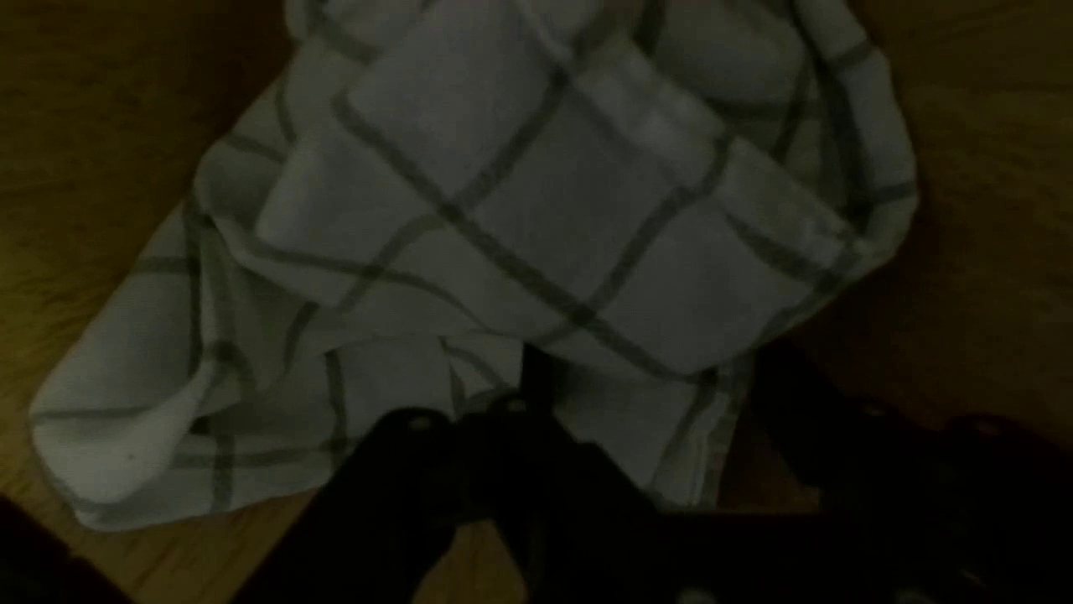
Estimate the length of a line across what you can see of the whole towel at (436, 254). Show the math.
Actual size ≈ 17.6 cm
Edges: (133, 267), (903, 236)
Size in pixels = sqrt((903 - 133)^2 + (267 - 236)^2) = 771 px
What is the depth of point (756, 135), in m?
0.129
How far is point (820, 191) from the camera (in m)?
0.142
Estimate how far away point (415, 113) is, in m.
0.102
